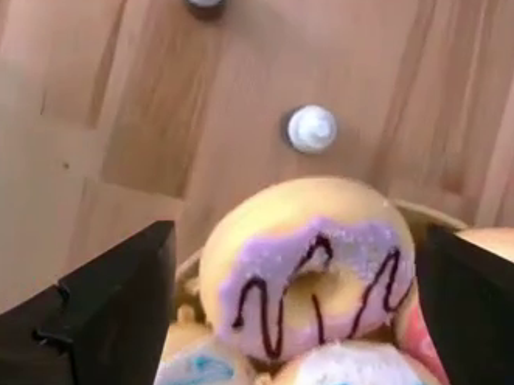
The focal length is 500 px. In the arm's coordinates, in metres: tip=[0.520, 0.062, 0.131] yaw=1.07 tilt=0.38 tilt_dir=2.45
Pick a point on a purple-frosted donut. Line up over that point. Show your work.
Purple-frosted donut: at (309, 249)
Spot straight below the gripper: (278, 225)
Offset right in the image ~ 0.010 m
Offset up in the image ~ -0.008 m
Image right, in the arm's axes = (cos(yaw), sin(yaw)) = (cos(1.07), sin(1.07)) = (0.480, 0.877)
Image up, in the arm's axes = (-sin(yaw), cos(yaw)) = (-0.877, 0.480)
Move = offset right * image right + offset up * image up = 0.010 * (0.480, 0.877) + (-0.008) * (-0.877, 0.480) = (0.012, 0.005) m
Goal = tip + move = (0.520, 0.062) + (0.012, 0.005) = (0.532, 0.067) m
Distance to move = sqrt(0.012**2 + 0.005**2) = 0.013 m
Lined up before the move (within 0.02 m)? 0.013 < 0.02, so yes
